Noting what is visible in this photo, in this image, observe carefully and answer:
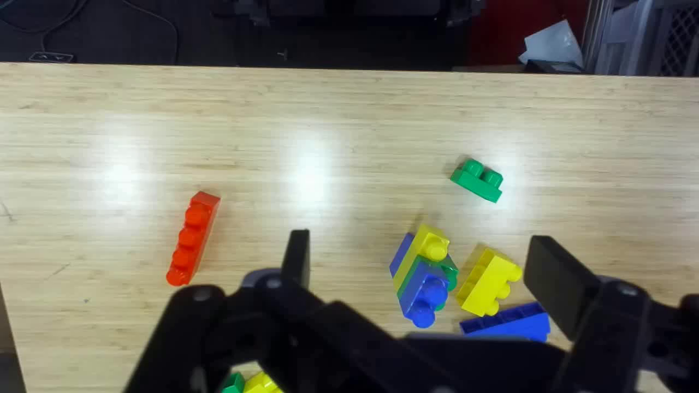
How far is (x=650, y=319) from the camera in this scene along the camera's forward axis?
11.0cm

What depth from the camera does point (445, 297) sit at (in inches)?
18.49

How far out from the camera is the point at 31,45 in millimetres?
1513

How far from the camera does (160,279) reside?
60.3cm

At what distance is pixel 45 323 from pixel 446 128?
2.209 ft

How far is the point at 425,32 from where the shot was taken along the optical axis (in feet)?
4.99

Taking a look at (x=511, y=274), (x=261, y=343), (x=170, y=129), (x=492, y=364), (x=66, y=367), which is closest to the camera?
(x=492, y=364)

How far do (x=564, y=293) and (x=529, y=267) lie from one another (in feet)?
0.08

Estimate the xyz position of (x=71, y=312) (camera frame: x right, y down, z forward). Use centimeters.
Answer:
(-42.8, 17.6, 61.7)

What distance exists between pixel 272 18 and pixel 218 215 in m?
1.15

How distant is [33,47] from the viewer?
4.968 ft

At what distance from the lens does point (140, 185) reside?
55.8 centimetres

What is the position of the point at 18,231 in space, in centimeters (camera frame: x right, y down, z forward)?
(-47.3, 4.8, 57.4)

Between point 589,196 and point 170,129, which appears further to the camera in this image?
point 589,196

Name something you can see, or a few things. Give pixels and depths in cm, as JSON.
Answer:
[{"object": "yellow block", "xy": [491, 280], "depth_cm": 58.0}]

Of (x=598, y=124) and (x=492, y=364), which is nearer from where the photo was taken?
(x=492, y=364)

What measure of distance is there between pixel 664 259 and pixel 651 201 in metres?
0.10

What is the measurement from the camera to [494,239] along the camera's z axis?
599 mm
